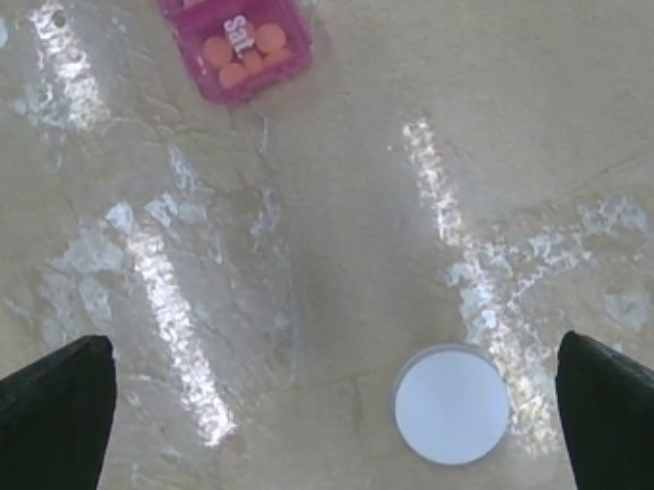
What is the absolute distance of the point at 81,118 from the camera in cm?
26.8

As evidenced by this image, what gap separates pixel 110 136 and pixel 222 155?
0.131 feet

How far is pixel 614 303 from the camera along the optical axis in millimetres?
261

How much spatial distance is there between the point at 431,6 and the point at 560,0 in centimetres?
4.4

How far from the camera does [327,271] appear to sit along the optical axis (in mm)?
265

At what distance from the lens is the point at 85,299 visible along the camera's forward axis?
269 millimetres

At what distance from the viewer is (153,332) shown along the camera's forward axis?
0.268 metres

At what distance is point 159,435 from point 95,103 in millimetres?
119

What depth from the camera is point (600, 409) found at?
0.399 feet

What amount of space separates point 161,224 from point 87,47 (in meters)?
0.067

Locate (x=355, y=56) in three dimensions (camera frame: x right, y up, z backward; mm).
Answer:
(10, 65, -263)

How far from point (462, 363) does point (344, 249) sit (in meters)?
0.056

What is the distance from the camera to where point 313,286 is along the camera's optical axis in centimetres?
26.5

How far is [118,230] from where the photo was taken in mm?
268

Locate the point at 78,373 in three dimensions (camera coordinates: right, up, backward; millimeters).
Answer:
(-42, -22, -129)

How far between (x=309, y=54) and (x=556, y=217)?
101mm

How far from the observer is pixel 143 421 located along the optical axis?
0.268m

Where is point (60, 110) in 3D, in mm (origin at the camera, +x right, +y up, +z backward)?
(-93, 47, -268)
